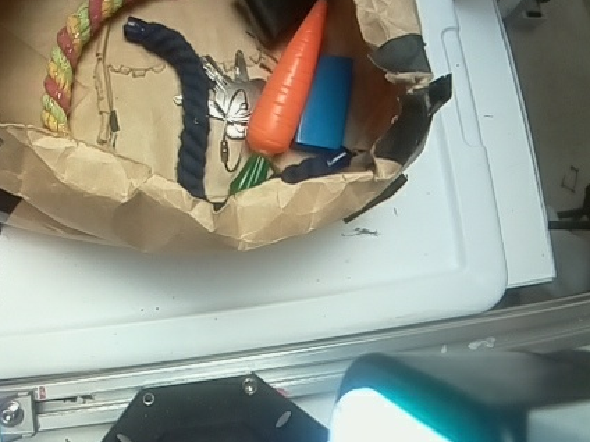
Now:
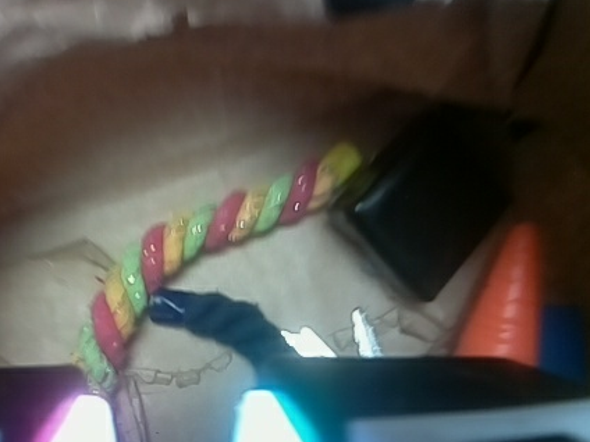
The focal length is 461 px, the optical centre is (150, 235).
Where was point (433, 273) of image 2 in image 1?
[278, 23]
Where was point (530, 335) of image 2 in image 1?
[313, 47]
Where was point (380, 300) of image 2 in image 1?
[252, 46]
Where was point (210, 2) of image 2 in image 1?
out of view
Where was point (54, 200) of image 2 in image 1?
out of view
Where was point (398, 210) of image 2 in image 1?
out of view
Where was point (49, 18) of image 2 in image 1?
out of view
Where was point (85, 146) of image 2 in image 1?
out of view
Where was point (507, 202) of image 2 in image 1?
out of view
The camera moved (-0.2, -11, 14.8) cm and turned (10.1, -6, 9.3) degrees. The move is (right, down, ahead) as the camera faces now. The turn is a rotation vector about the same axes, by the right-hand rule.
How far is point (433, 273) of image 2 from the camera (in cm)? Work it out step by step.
Same point in image 1: (278, 23)
Lens distortion: too large to triangulate
Depth by eye: about 15.0 cm
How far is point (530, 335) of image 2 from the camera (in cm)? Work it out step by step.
Same point in image 1: (313, 47)
Lens distortion: too large to triangulate
Depth by eye: about 12.6 cm
